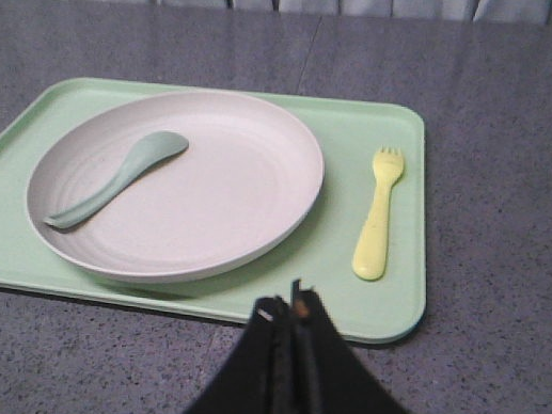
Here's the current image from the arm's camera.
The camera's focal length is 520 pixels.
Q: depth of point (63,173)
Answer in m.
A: About 0.429 m.
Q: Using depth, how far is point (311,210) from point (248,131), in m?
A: My estimate is 0.112 m.
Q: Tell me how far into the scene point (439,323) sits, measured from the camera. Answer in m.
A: The depth is 0.332 m.
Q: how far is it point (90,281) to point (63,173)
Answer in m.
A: Straight line: 0.111 m.
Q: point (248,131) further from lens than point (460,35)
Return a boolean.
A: false
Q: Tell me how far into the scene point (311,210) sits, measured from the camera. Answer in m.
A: Looks like 0.411 m.
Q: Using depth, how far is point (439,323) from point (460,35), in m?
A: Estimated: 0.434 m.
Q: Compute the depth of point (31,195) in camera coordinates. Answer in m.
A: Roughly 0.391 m.
